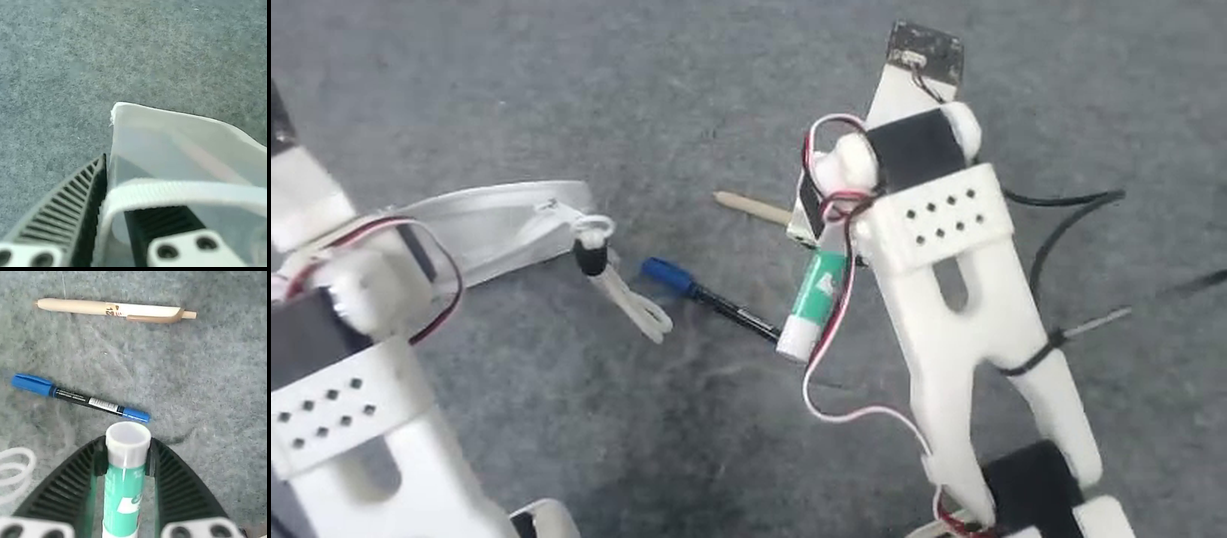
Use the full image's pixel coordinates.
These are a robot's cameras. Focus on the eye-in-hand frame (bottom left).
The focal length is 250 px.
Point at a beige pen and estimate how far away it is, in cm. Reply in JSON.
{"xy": [116, 310], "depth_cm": 21.8}
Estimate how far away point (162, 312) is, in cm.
21.3
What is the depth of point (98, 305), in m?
0.220
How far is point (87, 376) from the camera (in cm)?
24.8
